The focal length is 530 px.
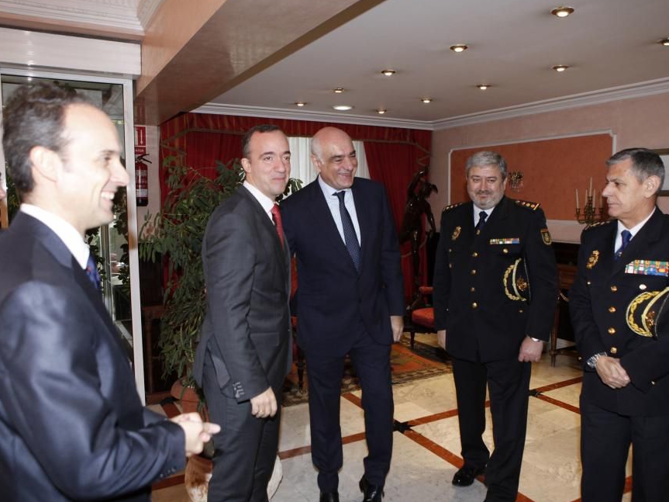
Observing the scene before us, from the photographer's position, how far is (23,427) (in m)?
0.87

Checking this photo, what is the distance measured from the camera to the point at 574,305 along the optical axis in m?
2.20

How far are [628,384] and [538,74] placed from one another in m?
3.40

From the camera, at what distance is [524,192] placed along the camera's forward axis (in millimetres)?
6506

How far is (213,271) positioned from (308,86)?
3.72m

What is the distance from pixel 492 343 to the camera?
8.06ft

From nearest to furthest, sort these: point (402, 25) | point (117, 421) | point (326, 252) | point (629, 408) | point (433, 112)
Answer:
point (117, 421), point (629, 408), point (326, 252), point (402, 25), point (433, 112)

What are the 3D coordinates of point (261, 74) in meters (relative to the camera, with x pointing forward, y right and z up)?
(4.65, -0.63, 1.53)

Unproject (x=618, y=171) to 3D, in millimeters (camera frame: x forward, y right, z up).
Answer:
(1971, 1073, 298)

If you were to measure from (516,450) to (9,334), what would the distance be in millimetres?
2216

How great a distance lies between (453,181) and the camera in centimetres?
759

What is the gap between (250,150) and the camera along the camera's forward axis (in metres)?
2.09

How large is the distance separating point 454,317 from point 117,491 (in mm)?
1975

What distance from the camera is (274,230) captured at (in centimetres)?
200

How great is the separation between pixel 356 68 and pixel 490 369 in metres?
2.84

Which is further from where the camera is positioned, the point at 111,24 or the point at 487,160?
the point at 111,24

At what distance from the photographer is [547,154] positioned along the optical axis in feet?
20.2

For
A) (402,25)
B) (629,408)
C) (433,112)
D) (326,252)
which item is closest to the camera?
(629,408)

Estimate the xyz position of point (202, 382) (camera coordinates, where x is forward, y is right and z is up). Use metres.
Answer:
(2.04, -0.50, -0.50)

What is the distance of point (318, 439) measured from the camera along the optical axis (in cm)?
252

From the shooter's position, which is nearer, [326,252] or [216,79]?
[326,252]

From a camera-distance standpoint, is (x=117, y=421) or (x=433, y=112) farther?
(x=433, y=112)

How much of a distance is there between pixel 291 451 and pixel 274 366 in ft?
5.18
